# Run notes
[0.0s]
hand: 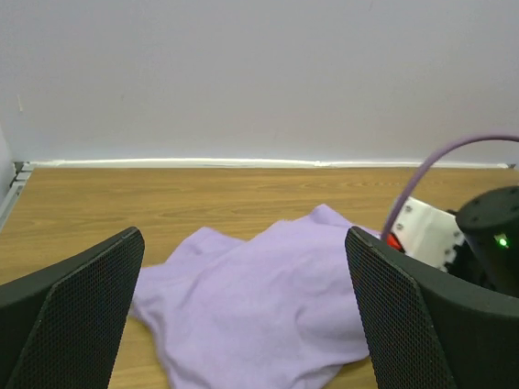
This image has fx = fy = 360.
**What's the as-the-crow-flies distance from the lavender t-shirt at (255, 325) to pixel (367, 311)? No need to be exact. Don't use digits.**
thirty-six centimetres

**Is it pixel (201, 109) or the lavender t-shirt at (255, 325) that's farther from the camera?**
pixel (201, 109)

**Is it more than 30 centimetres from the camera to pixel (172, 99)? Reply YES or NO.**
YES

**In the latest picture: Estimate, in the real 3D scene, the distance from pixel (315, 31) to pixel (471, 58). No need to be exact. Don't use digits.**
thirty-five centimetres

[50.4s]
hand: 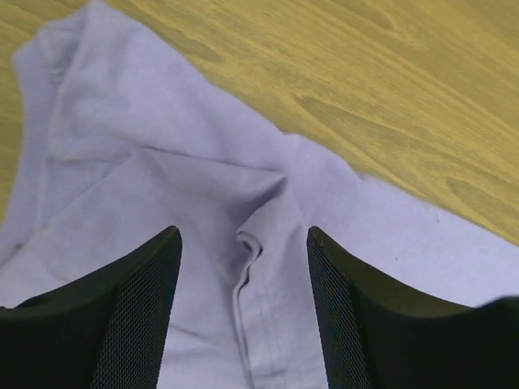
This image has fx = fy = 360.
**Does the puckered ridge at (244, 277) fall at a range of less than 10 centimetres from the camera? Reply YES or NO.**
NO

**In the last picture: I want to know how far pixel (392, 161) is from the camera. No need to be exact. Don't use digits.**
twenty-four centimetres

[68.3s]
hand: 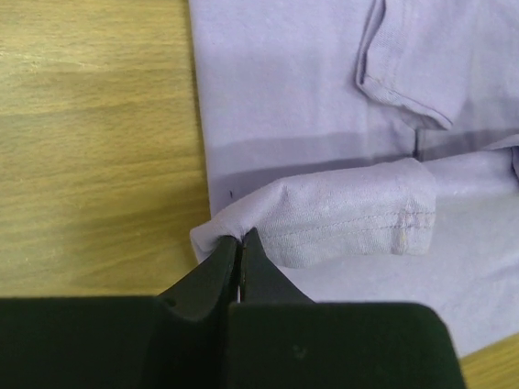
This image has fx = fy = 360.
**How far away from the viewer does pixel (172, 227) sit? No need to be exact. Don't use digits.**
eighteen centimetres

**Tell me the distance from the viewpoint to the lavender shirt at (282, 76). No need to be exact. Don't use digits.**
seventeen centimetres

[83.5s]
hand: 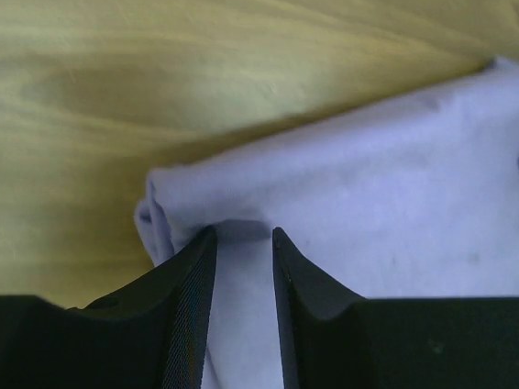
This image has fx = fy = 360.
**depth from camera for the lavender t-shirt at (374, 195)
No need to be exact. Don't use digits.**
eighteen centimetres

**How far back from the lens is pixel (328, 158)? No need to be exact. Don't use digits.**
sixteen centimetres

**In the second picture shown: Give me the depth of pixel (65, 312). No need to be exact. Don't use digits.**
six centimetres

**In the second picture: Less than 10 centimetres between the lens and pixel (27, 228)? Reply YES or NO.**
NO

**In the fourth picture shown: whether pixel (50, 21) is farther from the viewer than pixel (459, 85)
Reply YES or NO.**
NO

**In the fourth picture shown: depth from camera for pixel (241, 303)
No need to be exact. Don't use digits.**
sixteen centimetres

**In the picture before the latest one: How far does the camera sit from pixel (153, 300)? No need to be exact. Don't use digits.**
four centimetres

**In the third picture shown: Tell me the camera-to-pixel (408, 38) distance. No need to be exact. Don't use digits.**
nineteen centimetres

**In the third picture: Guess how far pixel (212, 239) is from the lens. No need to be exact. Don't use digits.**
fourteen centimetres

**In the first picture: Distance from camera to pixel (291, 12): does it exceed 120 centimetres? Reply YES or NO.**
NO

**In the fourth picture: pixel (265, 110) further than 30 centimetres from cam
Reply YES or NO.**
NO

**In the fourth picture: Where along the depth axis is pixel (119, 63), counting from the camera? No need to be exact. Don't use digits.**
thirteen centimetres

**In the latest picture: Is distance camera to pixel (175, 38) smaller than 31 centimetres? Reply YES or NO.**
YES

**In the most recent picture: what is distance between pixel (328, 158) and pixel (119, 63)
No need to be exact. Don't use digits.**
nine centimetres

